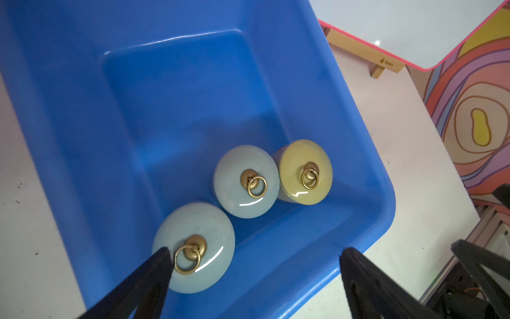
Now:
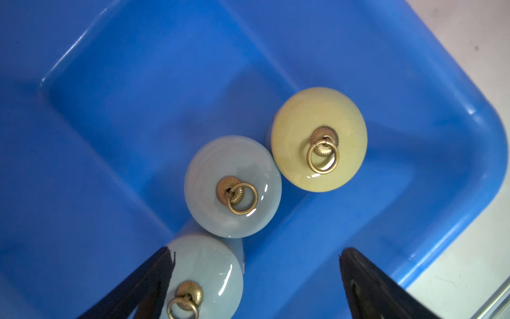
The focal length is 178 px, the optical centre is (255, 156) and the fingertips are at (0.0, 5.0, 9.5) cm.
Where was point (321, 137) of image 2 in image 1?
[310, 167]
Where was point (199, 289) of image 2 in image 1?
[205, 244]
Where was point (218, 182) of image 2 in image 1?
[244, 171]
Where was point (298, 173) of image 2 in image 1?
[293, 185]
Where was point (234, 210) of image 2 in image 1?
[250, 193]
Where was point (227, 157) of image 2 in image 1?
[252, 157]
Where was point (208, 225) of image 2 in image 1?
[225, 199]
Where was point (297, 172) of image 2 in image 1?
[292, 184]
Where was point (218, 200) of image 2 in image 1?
[240, 183]
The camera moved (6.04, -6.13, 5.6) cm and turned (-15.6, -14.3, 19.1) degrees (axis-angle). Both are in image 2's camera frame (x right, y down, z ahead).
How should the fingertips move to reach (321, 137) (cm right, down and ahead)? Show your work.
Same point in image 1: (310, 167)
Lens distortion: small
With the camera's turn undone = (310, 167) rotated by (15.6, 14.3, -19.1) degrees = (358, 87)
Shift in y = 87 - 137 = -50 px
Pixels from centre = 87 - 156 = -69 px
Depth = (focal length * move down - pixels from centre * move ahead) / shift = (178 * (-6.13) - (-69) * 5.6) / (-50) = (-1091.14 - (-386.4)) / (-50) = -704.74 / (-50) = 14.1 cm
Right of the camera = (x - centre x) * depth / focal length = (321 - 255) * 14.1 / 178 = 5.2 cm
Down from the camera = (y - centre y) * depth / focal length = (137 - 156) * 14.1 / 178 = -1.5 cm
From the fingertips = (right, down, depth) - fingertips = (5.2, -1.5, 14.1) - (0.0, 5.0, 9.5) = (5.2, -6.5, 4.6) cm
Between the fingers? no
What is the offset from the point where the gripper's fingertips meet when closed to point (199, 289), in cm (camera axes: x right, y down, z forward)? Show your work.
Same point in image 1: (205, 244)
Lens distortion: small
With the camera's turn undone = (205, 244) rotated by (15.6, 14.3, -19.1) degrees = (273, 192)
Shift in y = 192 - 289 = -97 px
Pixels from centre = 192 - 156 = 36 px
Depth = (focal length * move down - pixels from centre * move ahead) / shift = (178 * (-6.13) - 36 * 5.6) / (-97) = (-1091.14 - 201.6) / (-97) = -1292.74 / (-97) = 13.3 cm
Right of the camera ≈ -4.2 cm
Down from the camera ≈ 9.3 cm
From the fingertips = (right, down, depth) - fingertips = (-4.2, 9.3, 13.3) - (0.0, 5.0, 9.5) = (-4.2, 4.3, 3.8) cm
Between the fingers? no
